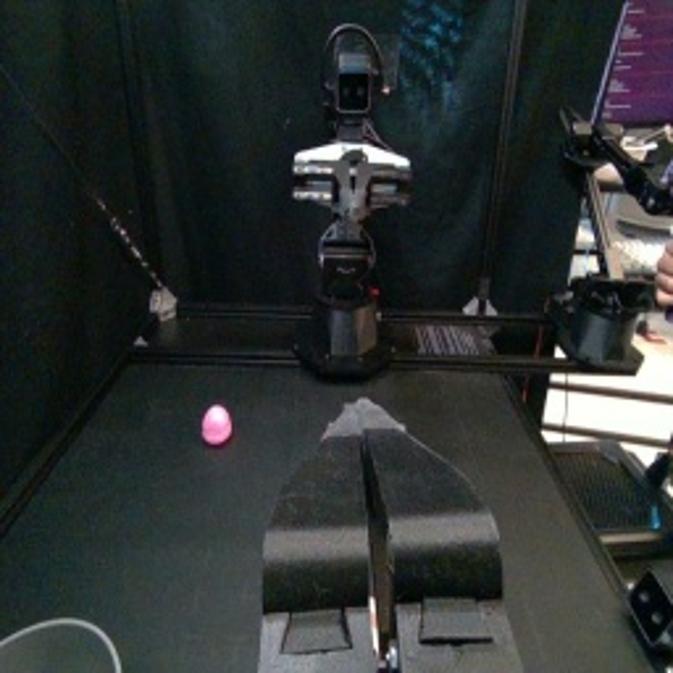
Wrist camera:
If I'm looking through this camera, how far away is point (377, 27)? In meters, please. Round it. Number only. 0.91
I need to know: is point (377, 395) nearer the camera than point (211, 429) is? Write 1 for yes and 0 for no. 0
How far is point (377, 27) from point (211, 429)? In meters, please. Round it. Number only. 0.74
